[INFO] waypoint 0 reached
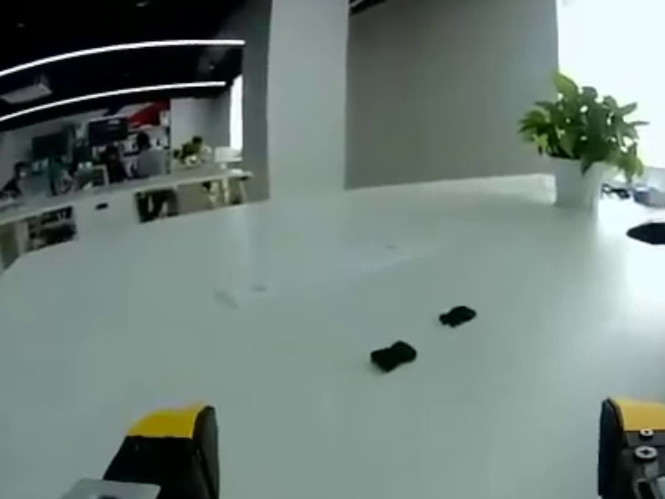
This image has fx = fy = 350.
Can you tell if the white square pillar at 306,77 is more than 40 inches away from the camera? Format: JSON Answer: {"answer": true}
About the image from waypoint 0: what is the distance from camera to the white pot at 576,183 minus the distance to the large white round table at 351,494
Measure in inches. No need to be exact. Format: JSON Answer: {"answer_in": 24}
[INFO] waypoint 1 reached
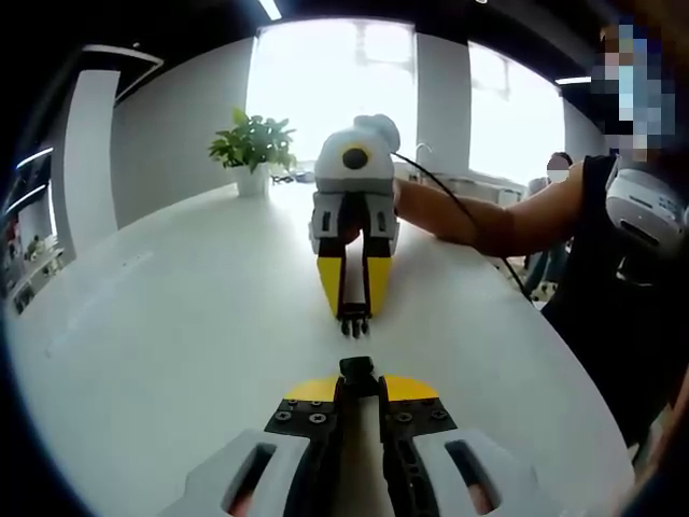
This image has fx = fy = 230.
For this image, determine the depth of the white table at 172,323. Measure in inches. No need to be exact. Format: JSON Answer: {"answer_in": 6}
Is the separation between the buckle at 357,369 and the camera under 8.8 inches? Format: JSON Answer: {"answer": true}
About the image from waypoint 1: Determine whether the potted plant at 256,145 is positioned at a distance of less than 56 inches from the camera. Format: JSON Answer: {"answer": true}
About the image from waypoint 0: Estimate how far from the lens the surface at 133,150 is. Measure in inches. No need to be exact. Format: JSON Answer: {"answer_in": 137}
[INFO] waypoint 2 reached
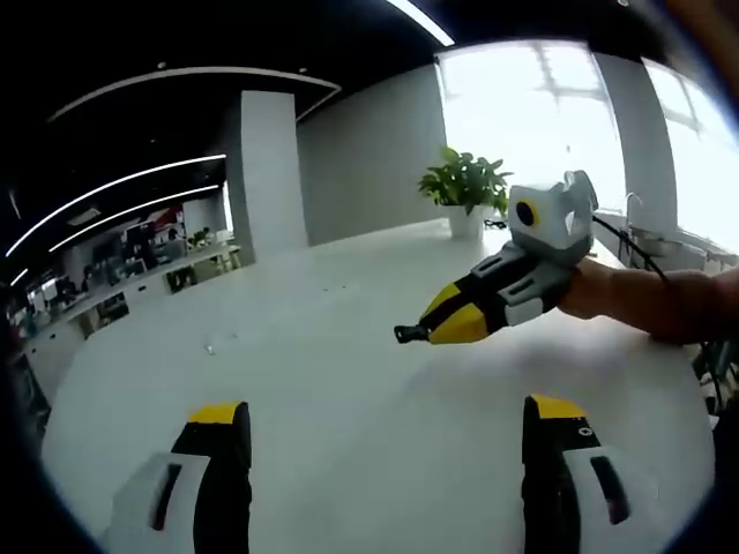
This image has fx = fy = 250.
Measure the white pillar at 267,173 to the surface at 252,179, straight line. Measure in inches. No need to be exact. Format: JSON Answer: {"answer_in": 7}
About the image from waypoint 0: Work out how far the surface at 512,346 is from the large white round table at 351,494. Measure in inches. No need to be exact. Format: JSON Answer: {"answer_in": 7}
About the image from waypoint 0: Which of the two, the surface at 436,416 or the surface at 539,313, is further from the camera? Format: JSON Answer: {"answer": "surface at 539,313"}
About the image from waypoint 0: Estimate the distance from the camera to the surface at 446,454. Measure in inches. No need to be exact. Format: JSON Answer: {"answer_in": 6}
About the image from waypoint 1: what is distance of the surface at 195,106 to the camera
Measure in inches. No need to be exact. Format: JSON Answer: {"answer_in": 60}
